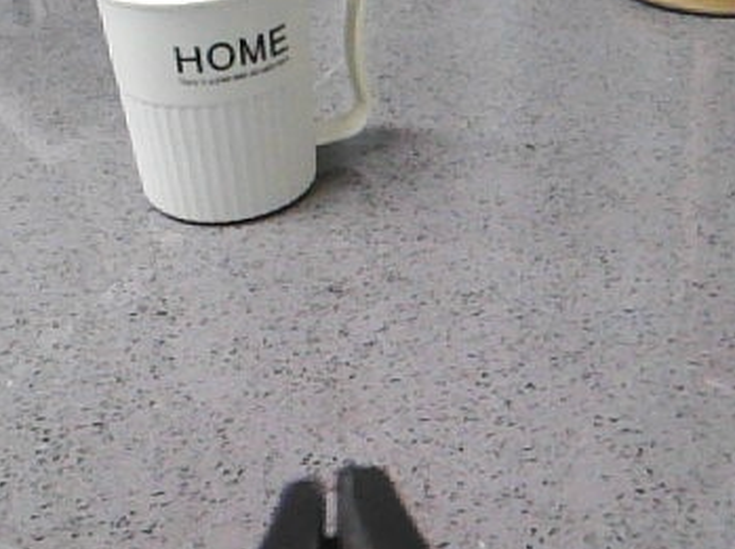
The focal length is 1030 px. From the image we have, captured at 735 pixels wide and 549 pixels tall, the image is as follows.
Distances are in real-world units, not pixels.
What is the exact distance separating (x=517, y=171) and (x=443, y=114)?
6.5 centimetres

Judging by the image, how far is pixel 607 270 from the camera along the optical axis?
0.384m

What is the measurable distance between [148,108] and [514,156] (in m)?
0.163

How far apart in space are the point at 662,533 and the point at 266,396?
0.419 ft

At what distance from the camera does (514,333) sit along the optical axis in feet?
1.170

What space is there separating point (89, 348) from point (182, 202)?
8.2cm

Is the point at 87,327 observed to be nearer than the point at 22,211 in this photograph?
Yes

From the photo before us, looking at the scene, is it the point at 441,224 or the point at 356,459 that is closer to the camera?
the point at 356,459

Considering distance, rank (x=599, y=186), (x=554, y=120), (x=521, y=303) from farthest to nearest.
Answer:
1. (x=554, y=120)
2. (x=599, y=186)
3. (x=521, y=303)

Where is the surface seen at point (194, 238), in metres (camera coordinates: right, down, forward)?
(-0.070, -0.015, 0.417)

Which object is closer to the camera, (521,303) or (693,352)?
(693,352)

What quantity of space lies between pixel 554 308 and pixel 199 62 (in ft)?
0.512

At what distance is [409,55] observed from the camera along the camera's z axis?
559mm

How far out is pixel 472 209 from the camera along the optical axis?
0.425 meters

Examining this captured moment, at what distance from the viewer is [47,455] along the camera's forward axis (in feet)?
1.045

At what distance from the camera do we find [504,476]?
0.303 meters

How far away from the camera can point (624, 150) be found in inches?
18.04

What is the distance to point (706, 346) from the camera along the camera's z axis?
0.346 m

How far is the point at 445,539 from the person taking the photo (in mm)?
284

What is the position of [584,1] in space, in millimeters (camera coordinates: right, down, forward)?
(125, -158, 607)

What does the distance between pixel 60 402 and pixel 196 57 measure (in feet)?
0.435

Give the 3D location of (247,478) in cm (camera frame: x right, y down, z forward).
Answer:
(-3.6, 6.1, 30.7)

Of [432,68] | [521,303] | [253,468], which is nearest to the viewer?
[253,468]
